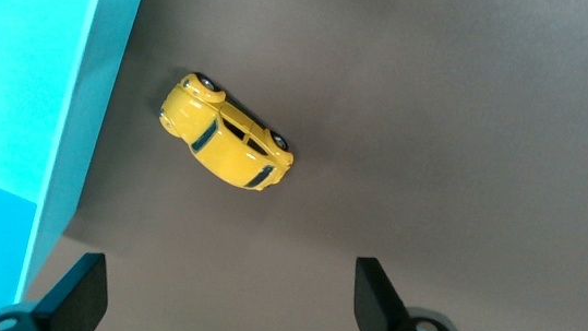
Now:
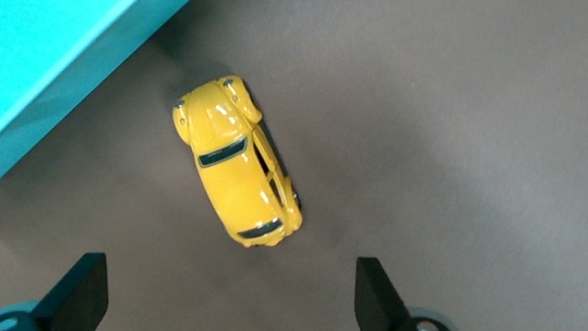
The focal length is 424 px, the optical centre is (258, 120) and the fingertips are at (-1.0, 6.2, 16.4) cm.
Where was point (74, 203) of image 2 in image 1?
[131, 207]
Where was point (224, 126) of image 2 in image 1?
[197, 116]
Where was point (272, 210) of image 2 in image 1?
[260, 161]
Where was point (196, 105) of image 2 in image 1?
[172, 109]
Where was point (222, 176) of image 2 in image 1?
[211, 154]
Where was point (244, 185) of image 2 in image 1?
[229, 153]
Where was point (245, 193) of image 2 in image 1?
[233, 158]
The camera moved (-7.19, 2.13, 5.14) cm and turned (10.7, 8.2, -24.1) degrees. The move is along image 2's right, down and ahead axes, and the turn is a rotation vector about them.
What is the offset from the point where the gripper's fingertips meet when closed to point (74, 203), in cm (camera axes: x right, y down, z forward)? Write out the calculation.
Same point in image 1: (131, 207)
Lens distortion: small
Corrected for the turn = (131, 207) rotated by (-10.7, -8.2, 24.1) degrees = (10, 218)
Disparity in x = 10 - 74 = -64 px
Pixels from centre = 10 - 258 = -248 px
Depth = (focal length · move right - pixels from centre · move ahead) / disparity = (424 · (-7.19) - (-248) · 5.14) / (-64) = (-3048.56 - (-1274.72)) / (-64) = -1773.84 / (-64) = 27.7 cm
Right of the camera = (x - centre x) · depth / focal length = (74 - 258) · 27.7 / 424 = -12.0 cm
Down from the camera = (y - centre y) · depth / focal length = (203 - 120) · 27.7 / 424 = 5.4 cm
Offset = (right, down, depth) - fingertips = (-12.0, 5.4, 27.7) - (-1.0, 6.2, 16.4) = (-11.0, -0.8, 11.3) cm
Between the fingers? no
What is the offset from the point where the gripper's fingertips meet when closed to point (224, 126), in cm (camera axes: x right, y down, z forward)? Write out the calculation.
Same point in image 1: (197, 116)
Lens distortion: small
Corrected for the turn = (197, 116) rotated by (-10.7, -8.2, 24.1) degrees = (125, 156)
Disparity in x = 125 - 224 = -99 px
Pixels from centre = 125 - 258 = -133 px
Depth = (focal length · move right - pixels from centre · move ahead) / disparity = (424 · (-7.19) - (-133) · 5.14) / (-99) = (-3048.56 - (-683.62)) / (-99) = -2364.94 / (-99) = 23.9 cm
Right of the camera = (x - centre x) · depth / focal length = (224 - 258) · 23.9 / 424 = -1.9 cm
Down from the camera = (y - centre y) · depth / focal length = (126 - 120) · 23.9 / 424 = 0.3 cm
Offset = (right, down, depth) - fingertips = (-1.9, 0.3, 23.9) - (-1.0, 6.2, 16.4) = (-0.9, -5.9, 7.5) cm
Between the fingers? no
